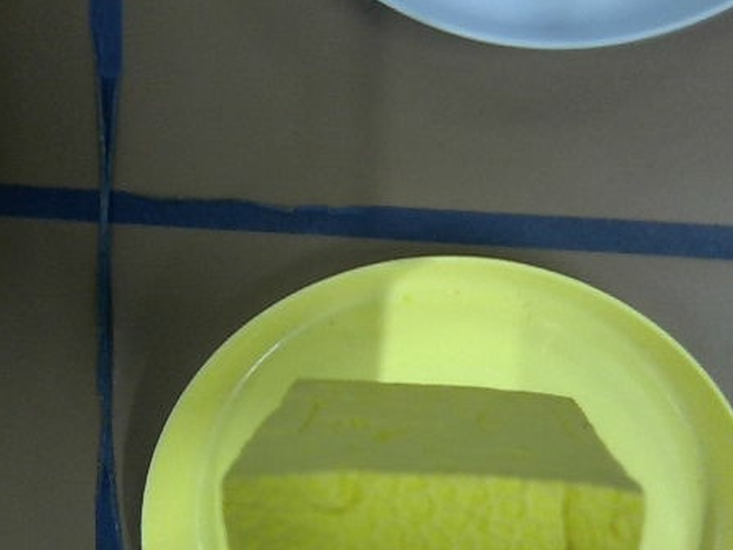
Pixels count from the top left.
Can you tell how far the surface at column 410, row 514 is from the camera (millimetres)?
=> about 106 millimetres
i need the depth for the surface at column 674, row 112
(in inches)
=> about 8.6 inches
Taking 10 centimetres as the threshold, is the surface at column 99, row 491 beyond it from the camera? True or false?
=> true
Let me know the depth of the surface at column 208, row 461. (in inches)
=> about 9.4 inches
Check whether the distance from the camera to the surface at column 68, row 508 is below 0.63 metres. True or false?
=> true
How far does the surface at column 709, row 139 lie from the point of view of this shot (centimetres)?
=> about 21.9 centimetres
